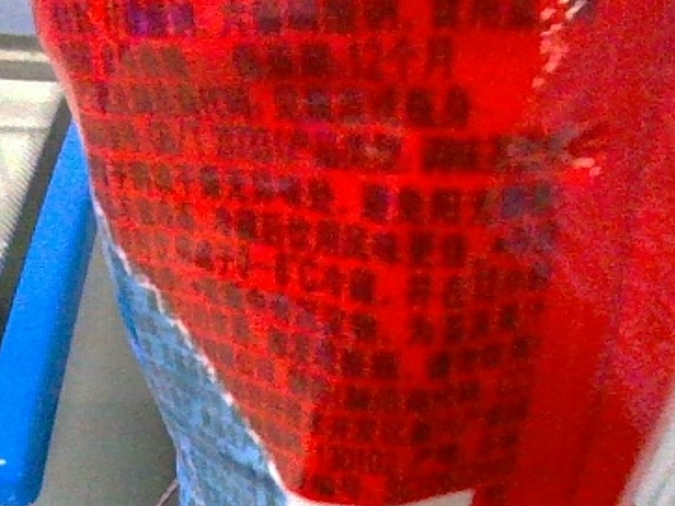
**Please report the distance between the lens and the surface at (75,255). (in m)**
About 0.398 meters

**What's the camera depth reading for the surface at (216,466)? (in m)**
About 0.060 meters

**What depth would a depth sensor at the camera report for the surface at (51,482)? (in m)**
About 0.309 meters

**Could you estimate how far the surface at (10,378) is from the camera? (in m)**
About 0.311 meters

